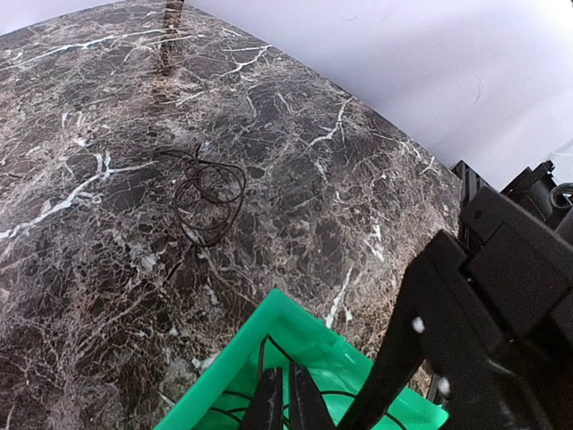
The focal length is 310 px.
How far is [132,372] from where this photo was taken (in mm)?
155

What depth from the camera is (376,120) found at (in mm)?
454

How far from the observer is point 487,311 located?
0.05 m

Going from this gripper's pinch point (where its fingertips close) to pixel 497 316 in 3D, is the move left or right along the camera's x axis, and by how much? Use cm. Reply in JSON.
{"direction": "right", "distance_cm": 4.3}

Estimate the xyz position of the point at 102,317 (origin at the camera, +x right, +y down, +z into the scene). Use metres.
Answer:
(-0.112, 0.064, 0.166)

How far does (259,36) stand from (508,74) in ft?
1.58

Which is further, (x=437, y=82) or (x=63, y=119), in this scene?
(x=437, y=82)

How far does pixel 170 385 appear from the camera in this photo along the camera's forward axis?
159mm

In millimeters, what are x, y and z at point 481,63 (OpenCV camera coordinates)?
(339, -257, 394)

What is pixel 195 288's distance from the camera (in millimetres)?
202

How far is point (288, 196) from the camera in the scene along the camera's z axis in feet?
0.94

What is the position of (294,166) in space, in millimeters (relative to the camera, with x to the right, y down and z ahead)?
(16, -52, 313)

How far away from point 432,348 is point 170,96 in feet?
1.11

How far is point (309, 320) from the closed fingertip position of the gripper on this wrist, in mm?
44

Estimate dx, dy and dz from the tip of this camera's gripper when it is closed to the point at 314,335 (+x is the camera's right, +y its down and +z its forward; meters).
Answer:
(0.014, 0.001, 0.041)

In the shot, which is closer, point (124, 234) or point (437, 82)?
point (124, 234)

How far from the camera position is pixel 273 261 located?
238mm

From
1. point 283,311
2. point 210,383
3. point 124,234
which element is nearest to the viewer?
point 210,383

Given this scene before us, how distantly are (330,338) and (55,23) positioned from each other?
0.56 m

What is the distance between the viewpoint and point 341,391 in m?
0.15

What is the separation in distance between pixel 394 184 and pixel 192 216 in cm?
25.3

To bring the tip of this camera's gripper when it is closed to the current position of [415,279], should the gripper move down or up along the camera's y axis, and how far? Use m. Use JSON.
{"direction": "up", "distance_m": 0.037}

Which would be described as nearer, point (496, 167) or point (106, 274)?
point (106, 274)

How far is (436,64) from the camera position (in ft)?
1.44

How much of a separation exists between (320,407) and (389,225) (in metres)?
0.27

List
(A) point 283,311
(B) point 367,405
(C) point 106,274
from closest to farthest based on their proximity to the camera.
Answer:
(B) point 367,405, (A) point 283,311, (C) point 106,274

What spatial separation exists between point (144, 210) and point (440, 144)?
52.3 cm
